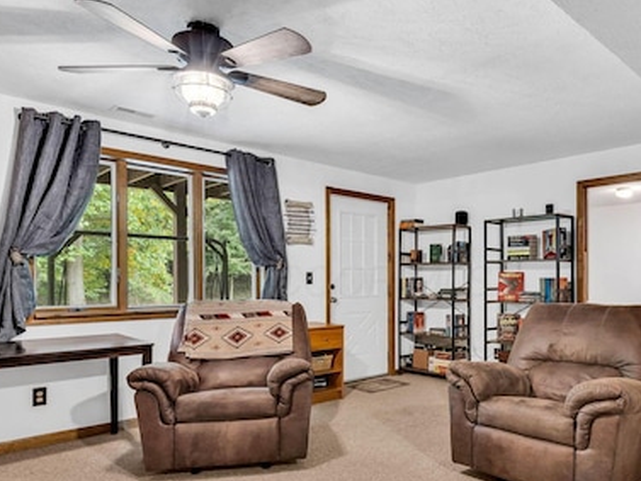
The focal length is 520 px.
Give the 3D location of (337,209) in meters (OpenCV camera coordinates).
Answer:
(0.21, -0.31, 5.60)

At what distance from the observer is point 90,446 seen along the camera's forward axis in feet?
11.8

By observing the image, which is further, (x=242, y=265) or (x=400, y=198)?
(x=400, y=198)

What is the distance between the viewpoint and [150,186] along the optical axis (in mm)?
4451

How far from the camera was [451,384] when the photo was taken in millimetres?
2856

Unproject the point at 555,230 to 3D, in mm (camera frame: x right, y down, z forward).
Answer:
(2206, -94, 4624)

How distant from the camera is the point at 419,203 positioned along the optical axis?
6340mm

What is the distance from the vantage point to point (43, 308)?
387cm

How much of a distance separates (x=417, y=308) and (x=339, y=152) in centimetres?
229

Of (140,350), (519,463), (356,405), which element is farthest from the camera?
(356,405)

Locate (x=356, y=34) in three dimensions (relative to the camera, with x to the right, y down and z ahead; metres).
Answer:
(0.19, -0.99, 2.58)

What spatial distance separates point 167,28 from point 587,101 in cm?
255

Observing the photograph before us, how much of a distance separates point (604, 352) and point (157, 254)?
11.2 ft

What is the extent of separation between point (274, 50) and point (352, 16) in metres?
0.44

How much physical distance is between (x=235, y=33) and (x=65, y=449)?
286 centimetres

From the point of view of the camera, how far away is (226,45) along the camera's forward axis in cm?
262

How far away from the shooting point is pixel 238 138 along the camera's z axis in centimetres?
453

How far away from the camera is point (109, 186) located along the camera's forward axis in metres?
4.22

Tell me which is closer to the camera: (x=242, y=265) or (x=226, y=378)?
(x=226, y=378)

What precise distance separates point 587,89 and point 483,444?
223 centimetres

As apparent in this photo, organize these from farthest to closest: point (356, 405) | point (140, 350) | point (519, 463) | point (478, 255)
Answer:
point (478, 255), point (356, 405), point (140, 350), point (519, 463)

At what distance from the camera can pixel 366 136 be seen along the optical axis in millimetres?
4352
